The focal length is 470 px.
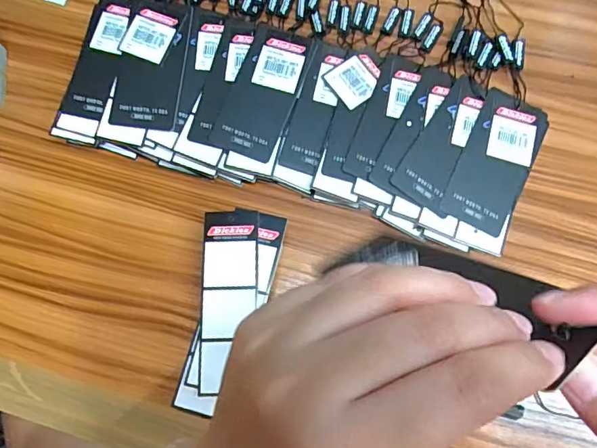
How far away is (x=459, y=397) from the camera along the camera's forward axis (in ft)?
0.37

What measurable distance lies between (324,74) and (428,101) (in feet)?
0.27

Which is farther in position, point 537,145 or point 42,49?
point 42,49

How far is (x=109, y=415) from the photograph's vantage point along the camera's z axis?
312 mm

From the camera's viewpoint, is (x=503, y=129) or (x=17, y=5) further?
(x=17, y=5)

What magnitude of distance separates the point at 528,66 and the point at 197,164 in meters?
0.28

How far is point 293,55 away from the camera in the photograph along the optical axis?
36.8 cm

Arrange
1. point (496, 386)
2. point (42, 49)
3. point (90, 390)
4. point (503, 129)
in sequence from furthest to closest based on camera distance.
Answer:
1. point (42, 49)
2. point (503, 129)
3. point (90, 390)
4. point (496, 386)

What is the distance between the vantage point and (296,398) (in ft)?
0.39

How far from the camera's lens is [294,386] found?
12.1 centimetres

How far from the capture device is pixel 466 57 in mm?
383

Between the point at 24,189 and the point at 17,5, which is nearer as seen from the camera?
the point at 24,189

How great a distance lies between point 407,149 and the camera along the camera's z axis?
1.147 feet

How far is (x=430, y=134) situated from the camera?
1.157 feet

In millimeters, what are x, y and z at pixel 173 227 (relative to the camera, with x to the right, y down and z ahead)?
(-93, 3, 351)

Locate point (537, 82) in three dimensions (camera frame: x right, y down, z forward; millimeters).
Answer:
(191, -113, 378)

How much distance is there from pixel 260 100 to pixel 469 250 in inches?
7.53

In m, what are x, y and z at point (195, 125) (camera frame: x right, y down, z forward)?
(-0.078, -0.075, 0.358)

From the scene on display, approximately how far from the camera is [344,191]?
1.132 ft

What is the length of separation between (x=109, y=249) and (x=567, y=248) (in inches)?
13.18

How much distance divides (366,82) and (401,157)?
0.07m

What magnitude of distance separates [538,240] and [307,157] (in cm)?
17.9

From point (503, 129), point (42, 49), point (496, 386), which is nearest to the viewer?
point (496, 386)
